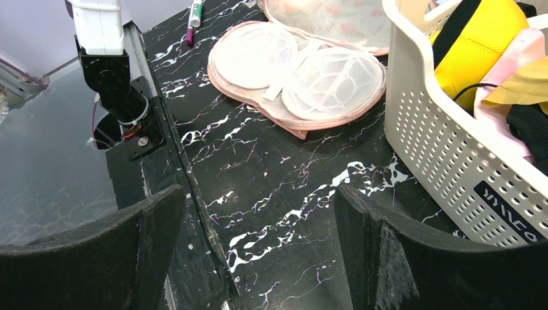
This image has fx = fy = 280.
Report the distance the white perforated plastic basket at (484, 184) lies ahead of the fingertips along the gripper's heading. ~3.7cm
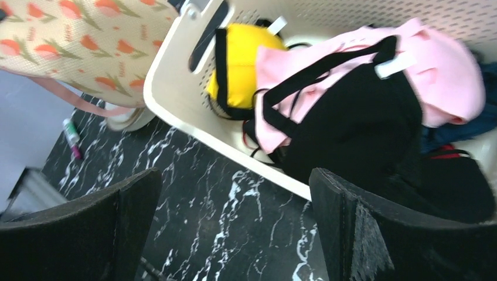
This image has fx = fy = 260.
Report the distance the white perforated plastic basket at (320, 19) lies ahead of the fingertips along the gripper's heading. ~30.6cm
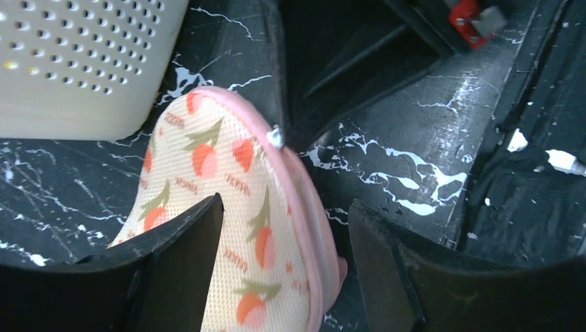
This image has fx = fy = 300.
Report the distance the white perforated plastic basket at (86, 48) lies ahead of the fingertips along the gripper's heading. ~9.2cm
